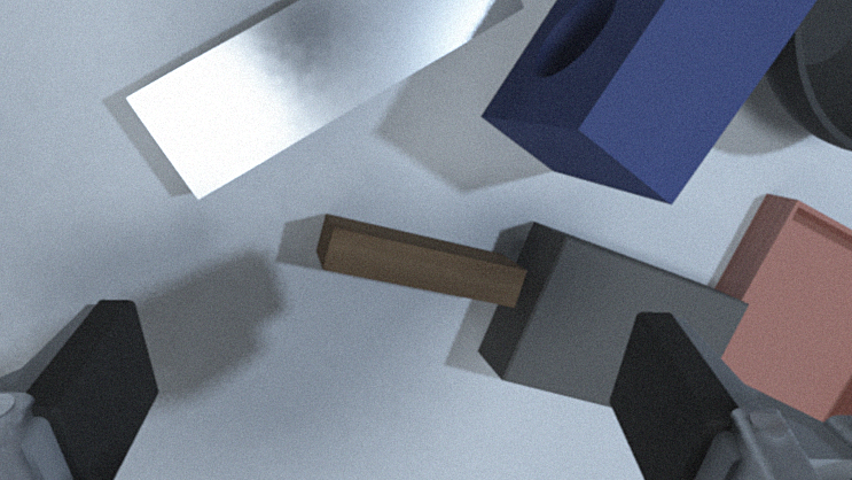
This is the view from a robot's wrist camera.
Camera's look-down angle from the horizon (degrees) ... 67°
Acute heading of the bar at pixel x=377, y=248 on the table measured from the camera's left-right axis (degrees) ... 17°
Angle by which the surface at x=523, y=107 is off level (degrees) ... 90°
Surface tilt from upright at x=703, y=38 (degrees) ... 90°
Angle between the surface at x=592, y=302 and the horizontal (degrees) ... 0°
